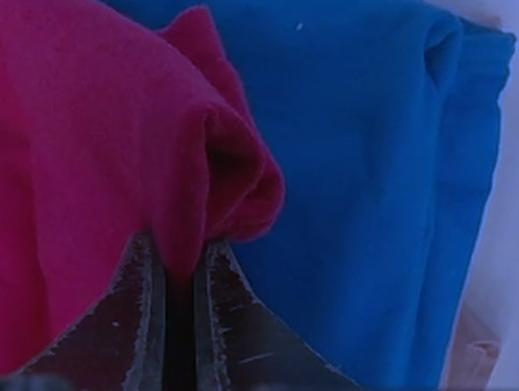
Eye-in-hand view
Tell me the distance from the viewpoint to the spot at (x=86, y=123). approx. 177 mm
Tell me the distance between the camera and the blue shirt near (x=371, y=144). approx. 242 mm
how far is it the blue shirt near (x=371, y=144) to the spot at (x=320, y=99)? approx. 24 mm
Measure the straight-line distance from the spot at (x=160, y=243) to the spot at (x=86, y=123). approx. 52 mm
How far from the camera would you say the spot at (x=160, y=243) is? approx. 139 mm
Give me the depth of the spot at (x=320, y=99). approx. 252 mm
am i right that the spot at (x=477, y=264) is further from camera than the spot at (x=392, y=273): yes
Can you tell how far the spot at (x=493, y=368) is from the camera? approx. 273 mm
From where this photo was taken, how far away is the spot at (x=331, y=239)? approx. 238 mm
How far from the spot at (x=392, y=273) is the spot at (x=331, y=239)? approx. 22 mm
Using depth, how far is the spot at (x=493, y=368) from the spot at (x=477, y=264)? approx. 37 mm
